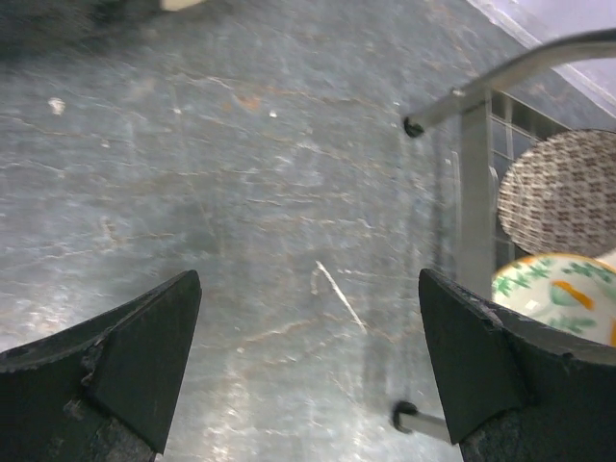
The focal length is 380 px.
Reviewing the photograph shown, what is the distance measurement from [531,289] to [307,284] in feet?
0.601

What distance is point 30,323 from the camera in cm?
20.3

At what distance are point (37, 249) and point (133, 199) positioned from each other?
0.193 feet

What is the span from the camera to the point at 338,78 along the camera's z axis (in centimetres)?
33.4

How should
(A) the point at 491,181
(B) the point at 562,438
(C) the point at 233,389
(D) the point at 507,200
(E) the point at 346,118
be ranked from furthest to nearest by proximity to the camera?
(D) the point at 507,200, (E) the point at 346,118, (A) the point at 491,181, (C) the point at 233,389, (B) the point at 562,438

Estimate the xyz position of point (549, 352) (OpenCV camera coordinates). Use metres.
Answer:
(0.045, 0.023, 0.070)

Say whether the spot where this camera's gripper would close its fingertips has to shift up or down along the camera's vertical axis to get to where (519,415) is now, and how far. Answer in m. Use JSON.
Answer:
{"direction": "down", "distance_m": 0.019}

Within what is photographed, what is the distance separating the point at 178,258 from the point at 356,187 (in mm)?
157

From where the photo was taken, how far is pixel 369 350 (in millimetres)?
298

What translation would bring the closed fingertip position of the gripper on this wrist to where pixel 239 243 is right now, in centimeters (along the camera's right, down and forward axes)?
(-5.0, -1.0, 11.6)

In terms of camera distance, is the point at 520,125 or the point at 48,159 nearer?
the point at 48,159

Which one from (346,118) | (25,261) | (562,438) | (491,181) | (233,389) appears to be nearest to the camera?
(562,438)

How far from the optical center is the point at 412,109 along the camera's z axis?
371 millimetres

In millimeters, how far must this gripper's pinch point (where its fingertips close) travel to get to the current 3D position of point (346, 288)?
156

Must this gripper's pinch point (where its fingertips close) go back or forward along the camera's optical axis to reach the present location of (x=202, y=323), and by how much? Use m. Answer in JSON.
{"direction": "forward", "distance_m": 0.095}

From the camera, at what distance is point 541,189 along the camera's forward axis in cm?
35.5

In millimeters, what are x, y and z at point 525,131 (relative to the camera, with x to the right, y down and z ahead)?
(203, -95, 358)

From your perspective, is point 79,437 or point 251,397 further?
point 251,397

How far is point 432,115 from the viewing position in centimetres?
33.9

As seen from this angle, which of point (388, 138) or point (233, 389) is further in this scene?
point (388, 138)

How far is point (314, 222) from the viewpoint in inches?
11.68

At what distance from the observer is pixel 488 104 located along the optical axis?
300 mm

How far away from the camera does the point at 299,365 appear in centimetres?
27.0

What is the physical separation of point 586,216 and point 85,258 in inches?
15.68

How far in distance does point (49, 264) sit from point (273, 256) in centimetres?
13.7

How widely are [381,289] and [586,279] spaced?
15.1cm

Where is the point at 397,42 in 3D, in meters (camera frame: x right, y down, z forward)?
(0.084, -0.190, 0.378)
